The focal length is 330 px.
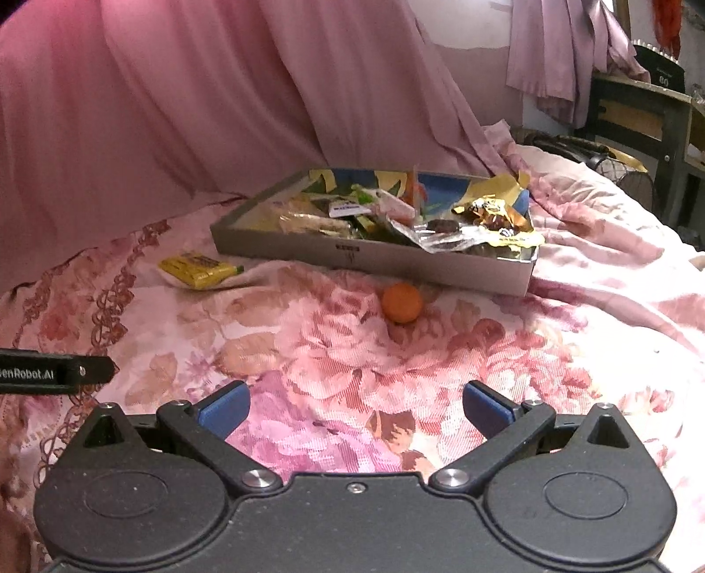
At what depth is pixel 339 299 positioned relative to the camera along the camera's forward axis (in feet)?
0.943

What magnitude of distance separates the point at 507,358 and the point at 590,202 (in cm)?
31.4

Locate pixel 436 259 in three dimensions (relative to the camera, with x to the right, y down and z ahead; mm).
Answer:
(69, -39, 276)

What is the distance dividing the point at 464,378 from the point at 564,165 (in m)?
0.439

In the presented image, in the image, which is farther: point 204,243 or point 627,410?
point 204,243

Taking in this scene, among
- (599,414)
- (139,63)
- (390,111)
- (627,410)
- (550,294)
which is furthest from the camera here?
(390,111)

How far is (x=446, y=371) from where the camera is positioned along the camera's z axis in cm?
23.2

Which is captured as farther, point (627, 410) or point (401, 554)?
point (627, 410)

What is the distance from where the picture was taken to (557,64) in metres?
0.501

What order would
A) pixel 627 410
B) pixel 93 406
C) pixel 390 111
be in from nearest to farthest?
1. pixel 627 410
2. pixel 93 406
3. pixel 390 111

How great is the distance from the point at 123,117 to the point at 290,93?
12.77 inches

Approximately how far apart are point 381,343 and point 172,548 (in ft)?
0.741

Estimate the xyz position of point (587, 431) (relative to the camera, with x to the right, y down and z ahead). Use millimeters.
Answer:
(60, 33, 66)

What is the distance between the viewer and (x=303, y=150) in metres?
0.573

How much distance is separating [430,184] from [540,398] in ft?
1.210

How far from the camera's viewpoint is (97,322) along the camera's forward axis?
10.53 inches

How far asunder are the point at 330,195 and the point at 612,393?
0.458m

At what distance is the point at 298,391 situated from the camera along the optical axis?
22.3 cm

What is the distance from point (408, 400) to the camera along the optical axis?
21.6 centimetres

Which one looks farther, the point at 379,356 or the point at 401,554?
the point at 379,356

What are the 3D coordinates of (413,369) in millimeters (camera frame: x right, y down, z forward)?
(42, 47, 235)

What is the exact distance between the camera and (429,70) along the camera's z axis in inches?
18.10

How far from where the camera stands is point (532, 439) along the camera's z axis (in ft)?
0.228
